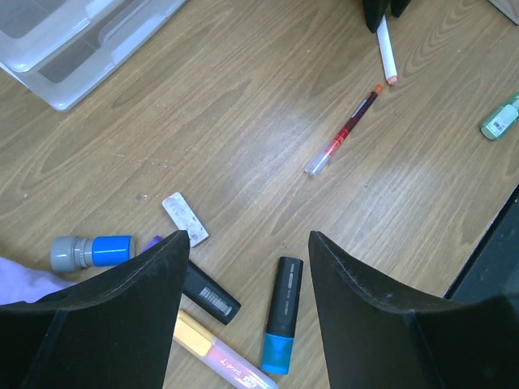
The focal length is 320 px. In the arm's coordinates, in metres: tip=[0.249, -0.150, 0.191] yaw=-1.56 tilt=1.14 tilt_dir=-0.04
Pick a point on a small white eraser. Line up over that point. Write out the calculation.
Small white eraser: pixel (175, 206)
Going straight down, the gripper lands at: (237, 262)
Offset right in the image ≈ -0.061 m
Offset up in the image ≈ 0.053 m
Image right, in the arm's axes = (cos(yaw), sin(yaw)) = (cos(-1.56), sin(-1.56)) = (0.011, -1.000)
Image up, in the arm's axes = (-sin(yaw), cos(yaw)) = (1.000, 0.011)
Move = offset right × image right + offset up × image up = -0.061 × (0.011, -1.000) + 0.053 × (1.000, 0.011) = (0.052, 0.062) m
Target = tip + move = (0.249, -0.150) + (0.052, 0.062) = (0.301, -0.088) m
Distance to move = √(0.052² + 0.062²) = 0.081 m
Lined up already (within 0.02 m)? 0.081 ≥ 0.02, so no
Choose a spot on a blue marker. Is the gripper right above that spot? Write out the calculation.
Blue marker: pixel (284, 305)
Going straight down, the gripper lands at: (237, 262)
Offset right in the image ≈ 0.045 m
Offset up in the image ≈ -0.040 m
Image right, in the arm's axes = (cos(yaw), sin(yaw)) = (cos(-1.56), sin(-1.56)) = (0.011, -1.000)
Image up, in the arm's axes = (-sin(yaw), cos(yaw)) = (1.000, 0.011)
Move = offset right × image right + offset up × image up = 0.045 × (0.011, -1.000) + (-0.040) × (1.000, 0.011) = (-0.040, -0.045) m
Target = tip + move = (0.249, -0.150) + (-0.040, -0.045) = (0.209, -0.195) m
Distance to move = √((-0.040)² + (-0.045)²) = 0.060 m
Lined up (within 0.02 m)? 0.060 ≥ 0.02, so no
